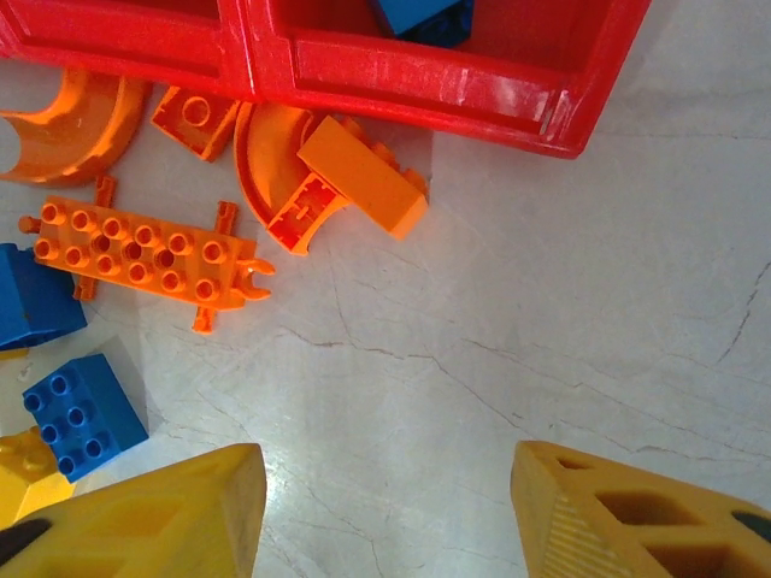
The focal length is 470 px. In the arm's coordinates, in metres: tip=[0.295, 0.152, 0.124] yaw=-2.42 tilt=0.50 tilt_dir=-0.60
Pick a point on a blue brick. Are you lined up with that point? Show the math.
Blue brick: at (437, 23)
Spot straight below the gripper: (421, 378)
Offset right in the image ≈ 0.011 m
Offset up in the image ≈ 0.137 m
Image right, in the arm's axes = (cos(yaw), sin(yaw)) = (cos(-2.42), sin(-2.42)) = (-0.751, -0.661)
Image up, in the arm's axes = (-sin(yaw), cos(yaw)) = (0.661, -0.751)
Move = offset right × image right + offset up × image up = 0.011 × (-0.751, -0.661) + 0.137 × (0.661, -0.751) = (0.082, -0.110) m
Goal = tip + move = (0.295, 0.152) + (0.082, -0.110) = (0.377, 0.042) m
Distance to move = √(0.082² + (-0.110)²) = 0.137 m
Lined up (within 0.02 m)? 0.137 ≥ 0.02, so no
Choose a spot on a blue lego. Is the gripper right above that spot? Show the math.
Blue lego: at (89, 424)
Spot straight below the gripper: (421, 378)
Offset right in the image ≈ -0.147 m
Offset up in the image ≈ -0.020 m
Image right, in the arm's axes = (cos(yaw), sin(yaw)) = (cos(-2.42), sin(-2.42)) = (-0.751, -0.661)
Image up, in the arm's axes = (-sin(yaw), cos(yaw)) = (0.661, -0.751)
Move = offset right × image right + offset up × image up = -0.147 × (-0.751, -0.661) + (-0.020) × (0.661, -0.751) = (0.097, 0.112) m
Goal = tip + move = (0.295, 0.152) + (0.097, 0.112) = (0.392, 0.264) m
Distance to move = √(0.097² + 0.112²) = 0.148 m
Lined up (within 0.02 m)? 0.148 ≥ 0.02, so no
